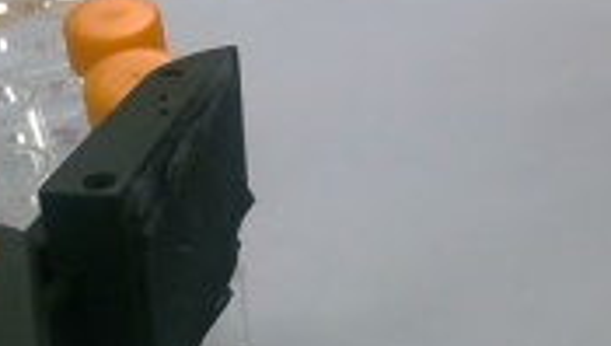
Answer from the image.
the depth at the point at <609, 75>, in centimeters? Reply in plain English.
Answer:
Relative to the camera, the point at <609, 75> sits at a depth of 35.7 cm.
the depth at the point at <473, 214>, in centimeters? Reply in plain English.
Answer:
Relative to the camera, the point at <473, 214> sits at a depth of 29.2 cm.
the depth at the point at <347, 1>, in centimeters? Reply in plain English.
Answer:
Relative to the camera, the point at <347, 1> sits at a depth of 40.7 cm.
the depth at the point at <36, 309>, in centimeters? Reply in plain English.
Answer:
Relative to the camera, the point at <36, 309> sits at a depth of 6.6 cm.
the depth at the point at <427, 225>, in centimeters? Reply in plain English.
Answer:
Relative to the camera, the point at <427, 225> sits at a depth of 28.8 cm.
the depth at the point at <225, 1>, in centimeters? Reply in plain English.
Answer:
Relative to the camera, the point at <225, 1> sits at a depth of 40.6 cm.
